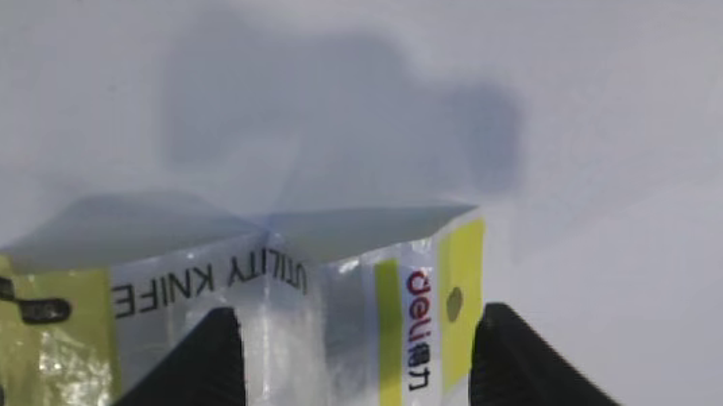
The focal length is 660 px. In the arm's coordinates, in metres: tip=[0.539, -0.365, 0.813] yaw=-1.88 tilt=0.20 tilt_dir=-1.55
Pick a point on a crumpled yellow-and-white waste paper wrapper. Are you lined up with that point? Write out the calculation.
Crumpled yellow-and-white waste paper wrapper: pixel (333, 320)
Spot straight below the gripper: (353, 322)
Offset right in the image: about -0.003 m
Offset up in the image: about 0.001 m
Image right, in the arm's axes = (cos(yaw), sin(yaw)) = (cos(-1.88), sin(-1.88)) = (-0.304, -0.953)
Image up, in the arm's axes = (-sin(yaw), cos(yaw)) = (0.953, -0.304)
Move = offset right * image right + offset up * image up = -0.003 * (-0.304, -0.953) + 0.001 * (0.953, -0.304) = (0.002, 0.003) m
New position = tip + move = (0.539, -0.365) + (0.002, 0.003) = (0.541, -0.362) m
Length of the move = sqrt(0.002^2 + 0.003^2) = 0.004 m
Lined up (within 0.02 m)? 0.004 < 0.02, so yes
